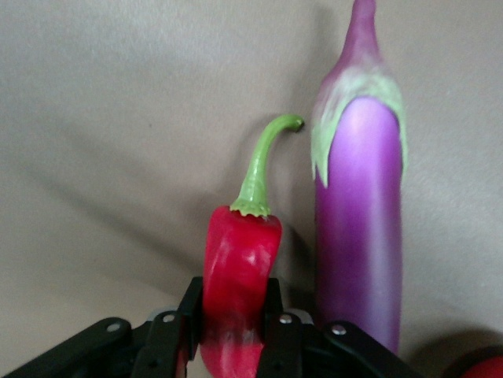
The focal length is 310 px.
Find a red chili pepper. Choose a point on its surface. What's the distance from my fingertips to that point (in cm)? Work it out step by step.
Where the fingertips would meet: at (234, 307), depth ≈ 16.4 cm
Red chili pepper: at (240, 252), depth ≈ 12.1 cm
Ahead = object depth − fingertip depth = 12.1 − 16.4 = -4.3 cm
Right of the fingertips ≈ 0.5 cm
Down from the fingertips ≈ -3.8 cm
Total distance = √(ahead² + right² + down²) = √((-4.3)² + 0.5² + (-3.8)²) = 5.8 cm
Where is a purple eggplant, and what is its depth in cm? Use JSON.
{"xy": [360, 229], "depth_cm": 11.7}
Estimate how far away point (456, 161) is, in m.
0.147
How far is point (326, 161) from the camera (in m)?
0.118
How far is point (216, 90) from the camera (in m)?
0.144
